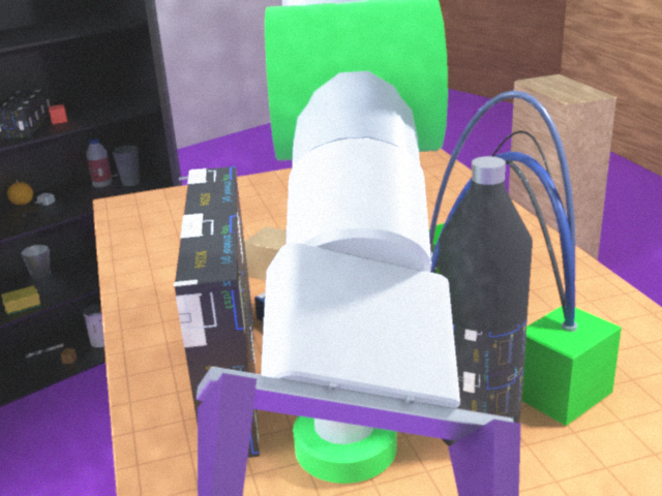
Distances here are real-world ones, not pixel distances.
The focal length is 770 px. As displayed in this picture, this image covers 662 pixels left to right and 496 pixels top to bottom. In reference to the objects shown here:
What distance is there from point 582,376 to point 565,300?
0.084 metres

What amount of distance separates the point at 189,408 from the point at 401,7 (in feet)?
2.071

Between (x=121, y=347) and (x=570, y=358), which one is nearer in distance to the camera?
(x=570, y=358)

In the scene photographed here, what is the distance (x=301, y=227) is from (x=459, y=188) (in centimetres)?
114.9

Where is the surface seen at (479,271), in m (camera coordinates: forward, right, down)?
(0.713, 0.137, 0.021)

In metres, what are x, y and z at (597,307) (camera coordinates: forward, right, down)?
(1.060, 0.363, 0.081)

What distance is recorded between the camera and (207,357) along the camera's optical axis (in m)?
0.762

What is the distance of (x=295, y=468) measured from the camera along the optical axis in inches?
31.79

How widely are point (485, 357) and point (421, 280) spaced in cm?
43.1

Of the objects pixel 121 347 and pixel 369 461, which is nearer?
pixel 369 461

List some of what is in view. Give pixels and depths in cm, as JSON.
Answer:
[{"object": "box", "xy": [215, 283], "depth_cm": 72.7}, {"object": "bottle", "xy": [488, 292], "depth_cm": 72.1}]

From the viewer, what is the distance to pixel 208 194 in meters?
0.920

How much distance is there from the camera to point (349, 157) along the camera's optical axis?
35.1 centimetres

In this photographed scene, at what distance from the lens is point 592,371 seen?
841 mm

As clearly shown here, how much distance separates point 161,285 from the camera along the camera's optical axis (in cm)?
117.9

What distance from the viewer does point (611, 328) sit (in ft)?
2.785

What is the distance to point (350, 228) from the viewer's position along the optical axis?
329 millimetres
